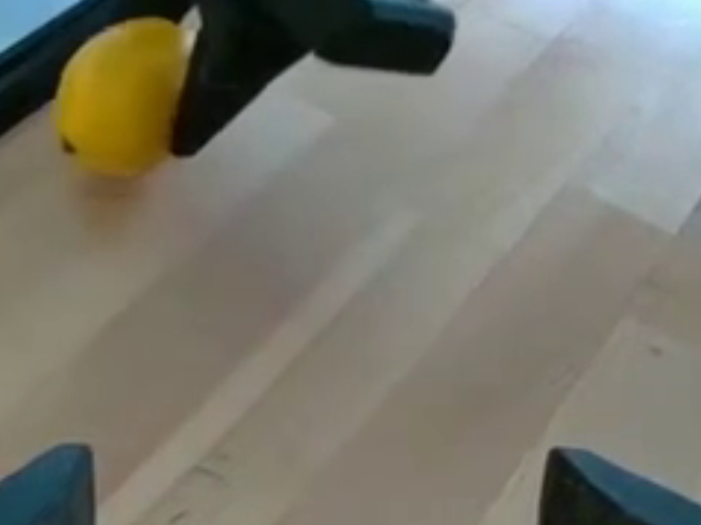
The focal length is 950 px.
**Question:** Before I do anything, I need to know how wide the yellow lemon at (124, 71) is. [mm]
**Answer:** Probably around 42 mm.

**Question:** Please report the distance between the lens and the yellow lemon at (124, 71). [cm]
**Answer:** 33.8 cm, roughly.

